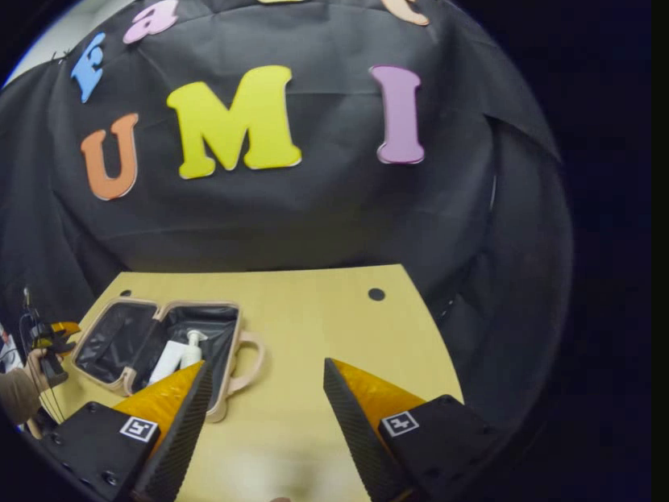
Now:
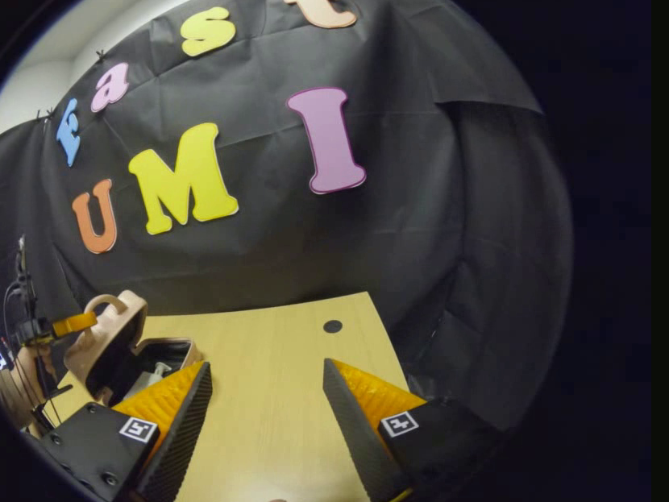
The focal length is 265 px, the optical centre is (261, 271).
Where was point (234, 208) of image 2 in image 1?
[296, 159]
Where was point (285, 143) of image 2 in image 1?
[360, 107]
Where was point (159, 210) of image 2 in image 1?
[201, 151]
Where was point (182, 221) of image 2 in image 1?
[229, 166]
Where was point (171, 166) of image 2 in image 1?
[226, 103]
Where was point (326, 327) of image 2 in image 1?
[370, 294]
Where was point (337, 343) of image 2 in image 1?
[381, 311]
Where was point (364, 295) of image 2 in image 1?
[399, 267]
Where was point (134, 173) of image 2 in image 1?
[173, 107]
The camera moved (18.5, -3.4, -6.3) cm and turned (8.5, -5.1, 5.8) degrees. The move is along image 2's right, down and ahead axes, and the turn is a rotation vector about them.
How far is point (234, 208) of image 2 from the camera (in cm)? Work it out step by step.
Match in image 1: (296, 159)
Lens distortion: too large to triangulate
Depth ≈ 73.8 cm
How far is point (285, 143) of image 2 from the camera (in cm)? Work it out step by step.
Match in image 1: (360, 107)
Lens distortion: too large to triangulate
Depth ≈ 62.8 cm
